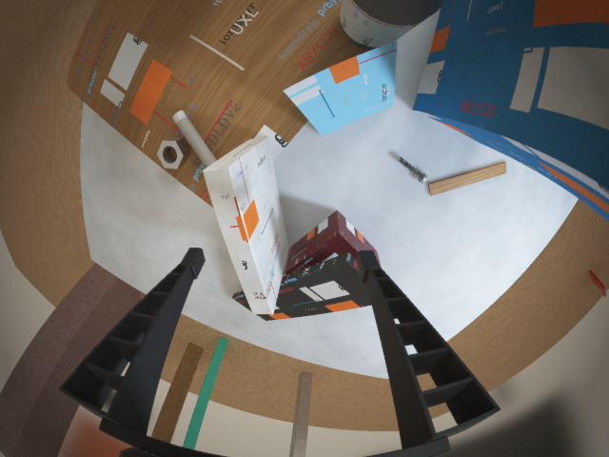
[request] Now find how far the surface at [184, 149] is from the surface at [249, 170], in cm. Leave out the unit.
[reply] 11.5
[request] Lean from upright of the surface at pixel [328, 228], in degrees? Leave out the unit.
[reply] 0
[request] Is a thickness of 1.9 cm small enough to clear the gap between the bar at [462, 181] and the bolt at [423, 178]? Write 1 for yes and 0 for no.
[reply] 0
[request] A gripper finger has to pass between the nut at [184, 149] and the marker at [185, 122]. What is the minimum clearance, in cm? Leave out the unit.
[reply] 0.8
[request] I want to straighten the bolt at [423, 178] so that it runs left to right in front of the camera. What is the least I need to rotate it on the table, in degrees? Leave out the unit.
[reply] 31
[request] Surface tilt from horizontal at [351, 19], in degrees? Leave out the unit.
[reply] 90
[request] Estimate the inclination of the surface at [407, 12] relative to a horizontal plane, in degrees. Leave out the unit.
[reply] 63
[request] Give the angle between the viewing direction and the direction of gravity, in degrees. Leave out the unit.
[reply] 32
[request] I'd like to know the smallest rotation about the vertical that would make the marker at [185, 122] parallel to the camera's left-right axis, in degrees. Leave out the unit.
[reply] 59
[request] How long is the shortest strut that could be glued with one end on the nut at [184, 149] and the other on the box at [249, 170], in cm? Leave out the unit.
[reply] 7.3
